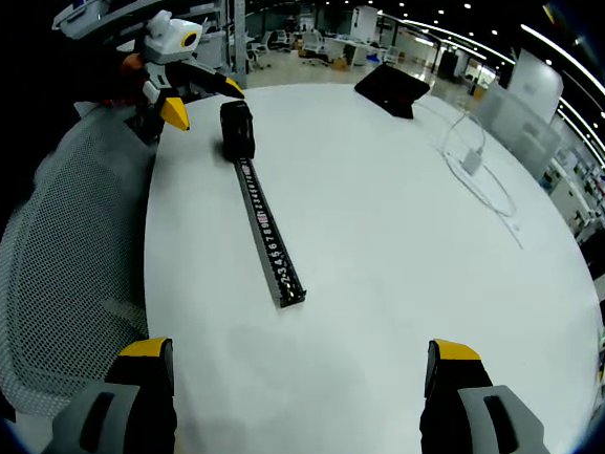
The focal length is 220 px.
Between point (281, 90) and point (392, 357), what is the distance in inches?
25.72

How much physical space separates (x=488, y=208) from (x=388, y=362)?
0.366 m

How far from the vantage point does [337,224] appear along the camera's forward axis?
0.266 metres

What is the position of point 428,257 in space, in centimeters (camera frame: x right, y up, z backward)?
(16.0, -3.8, -24.8)

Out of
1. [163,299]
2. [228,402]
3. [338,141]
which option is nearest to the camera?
[228,402]

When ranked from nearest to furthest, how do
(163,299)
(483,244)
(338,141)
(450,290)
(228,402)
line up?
(228,402) → (163,299) → (450,290) → (483,244) → (338,141)

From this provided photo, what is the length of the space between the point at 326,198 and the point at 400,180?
139mm

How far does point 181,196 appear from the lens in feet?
0.918

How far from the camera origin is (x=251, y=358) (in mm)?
168

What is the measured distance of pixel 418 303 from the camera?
21.0 cm

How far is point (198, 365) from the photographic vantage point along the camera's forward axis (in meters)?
0.156

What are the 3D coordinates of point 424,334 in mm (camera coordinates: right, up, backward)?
(129, -113, -188)

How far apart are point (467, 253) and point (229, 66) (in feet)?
4.480

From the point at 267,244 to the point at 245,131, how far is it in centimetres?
18.4

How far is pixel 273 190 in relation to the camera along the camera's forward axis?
0.964ft

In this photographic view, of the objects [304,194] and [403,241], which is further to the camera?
[304,194]

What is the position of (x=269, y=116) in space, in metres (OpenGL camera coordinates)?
(-0.069, 0.237, -0.432)

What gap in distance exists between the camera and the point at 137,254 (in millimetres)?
238

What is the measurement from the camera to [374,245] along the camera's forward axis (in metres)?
0.252

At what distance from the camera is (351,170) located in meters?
0.334

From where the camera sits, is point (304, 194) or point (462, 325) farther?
point (304, 194)

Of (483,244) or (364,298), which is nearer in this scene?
(364,298)
